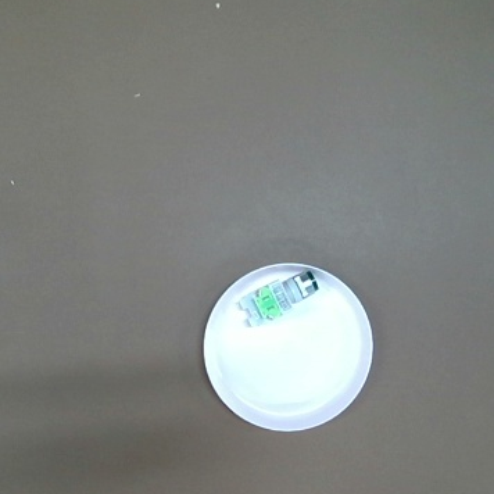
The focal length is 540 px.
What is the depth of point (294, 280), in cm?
56.9
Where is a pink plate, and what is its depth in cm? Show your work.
Pixel: (290, 389)
Opposite edges: (203, 347), (372, 347)
Size in the image = 372 − 203 = 169 px
Physical size ≈ 18.6 cm
Distance = focal length × physical size ÷ size in the image = 540 × 18.6 ÷ 169 = 59.4 cm
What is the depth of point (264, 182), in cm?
58.8
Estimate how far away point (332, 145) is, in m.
0.58
